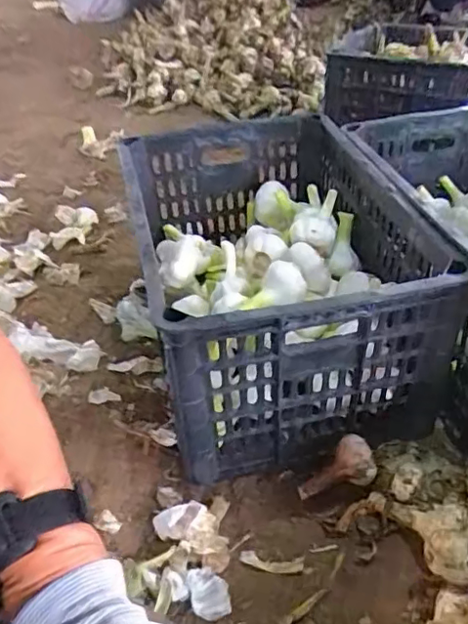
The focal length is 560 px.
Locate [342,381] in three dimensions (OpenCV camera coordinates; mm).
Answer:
(112, 72, 569)

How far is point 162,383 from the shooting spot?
736mm

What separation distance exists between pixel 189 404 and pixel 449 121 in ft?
2.023

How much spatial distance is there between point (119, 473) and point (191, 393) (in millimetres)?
190

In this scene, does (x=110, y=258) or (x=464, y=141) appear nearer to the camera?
(x=464, y=141)

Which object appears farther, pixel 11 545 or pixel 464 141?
pixel 464 141

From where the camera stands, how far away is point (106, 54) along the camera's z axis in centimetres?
238.4

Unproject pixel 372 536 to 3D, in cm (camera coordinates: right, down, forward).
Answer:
(14.1, 22.9, 54.6)

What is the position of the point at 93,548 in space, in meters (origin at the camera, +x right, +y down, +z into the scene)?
(-0.074, 0.125, 0.289)

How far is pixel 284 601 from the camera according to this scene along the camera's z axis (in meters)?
0.490

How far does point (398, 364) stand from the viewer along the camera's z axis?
1.876ft

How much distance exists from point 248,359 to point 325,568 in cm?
21.8

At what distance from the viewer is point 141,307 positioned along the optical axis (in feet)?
2.894

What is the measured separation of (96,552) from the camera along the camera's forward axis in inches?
11.34

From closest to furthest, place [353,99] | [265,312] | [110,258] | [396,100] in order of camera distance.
[265,312]
[110,258]
[396,100]
[353,99]

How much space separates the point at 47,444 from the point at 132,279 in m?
0.658

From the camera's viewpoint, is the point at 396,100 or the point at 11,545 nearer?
the point at 11,545

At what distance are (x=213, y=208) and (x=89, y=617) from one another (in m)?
0.759

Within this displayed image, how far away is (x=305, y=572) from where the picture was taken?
1.690 feet

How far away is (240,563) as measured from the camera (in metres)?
0.529

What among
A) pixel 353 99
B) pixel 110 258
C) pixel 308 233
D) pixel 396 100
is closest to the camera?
pixel 308 233

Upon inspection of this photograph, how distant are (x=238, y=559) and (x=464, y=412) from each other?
317 millimetres

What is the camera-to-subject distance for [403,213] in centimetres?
63.2
